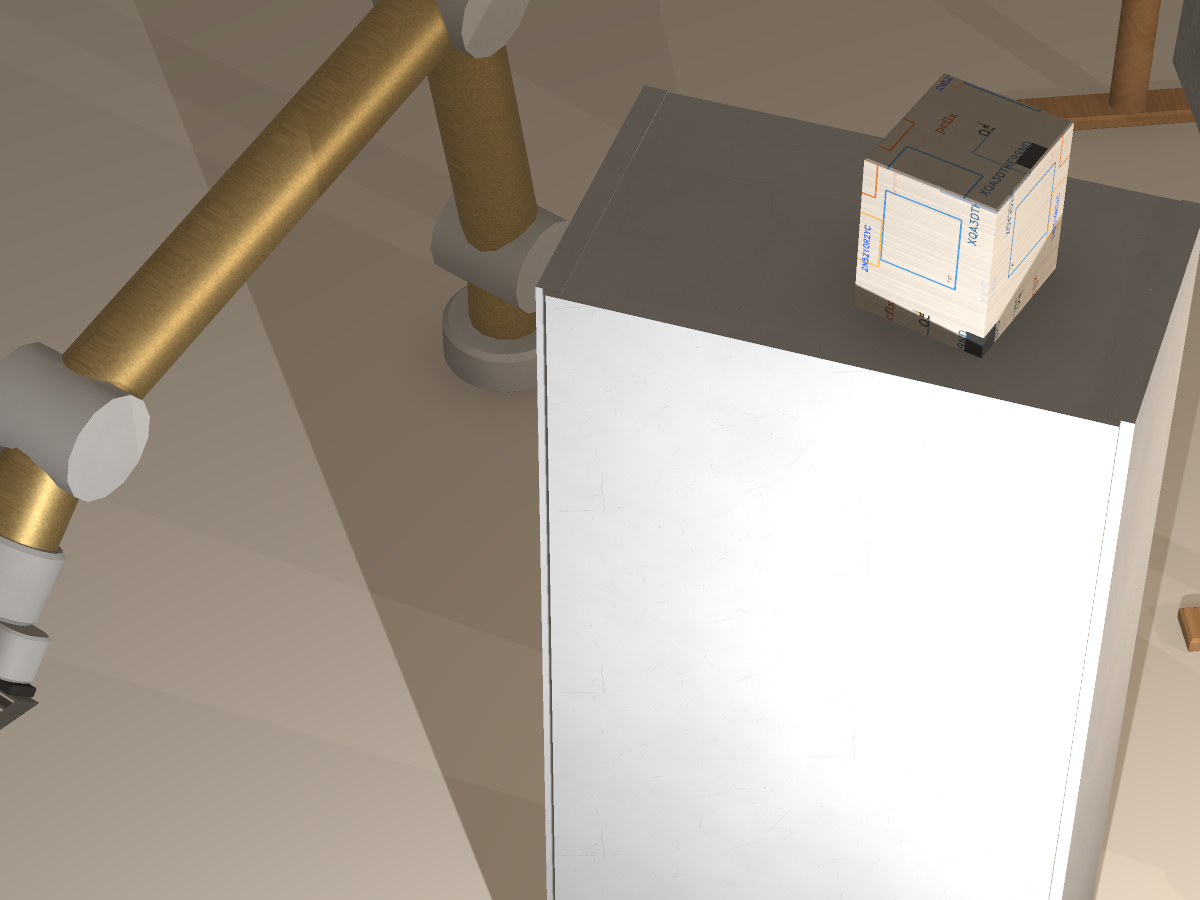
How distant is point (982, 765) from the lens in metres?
1.60

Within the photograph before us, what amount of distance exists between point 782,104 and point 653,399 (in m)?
1.02

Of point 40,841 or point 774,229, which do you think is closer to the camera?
point 774,229

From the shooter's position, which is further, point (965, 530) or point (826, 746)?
point (826, 746)

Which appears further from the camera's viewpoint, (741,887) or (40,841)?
(40,841)

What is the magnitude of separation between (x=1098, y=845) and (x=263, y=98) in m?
0.98

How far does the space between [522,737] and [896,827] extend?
17.40 inches

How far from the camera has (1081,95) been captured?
2.48 m

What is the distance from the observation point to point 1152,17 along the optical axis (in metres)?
2.41

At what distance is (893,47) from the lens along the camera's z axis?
2542 millimetres

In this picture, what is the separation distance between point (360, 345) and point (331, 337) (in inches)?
0.86

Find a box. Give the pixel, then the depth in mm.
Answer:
[961,214], 1409 mm

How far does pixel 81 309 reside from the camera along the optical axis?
2.33m

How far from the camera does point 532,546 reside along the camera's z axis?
7.106 ft

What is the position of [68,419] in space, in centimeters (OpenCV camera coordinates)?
(-29.8, -1.7, 187.9)

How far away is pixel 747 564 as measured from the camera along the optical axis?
1.56 metres

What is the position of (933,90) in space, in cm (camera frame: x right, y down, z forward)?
(14.5, -15.6, 145.4)

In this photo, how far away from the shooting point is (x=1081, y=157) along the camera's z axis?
244.8 cm
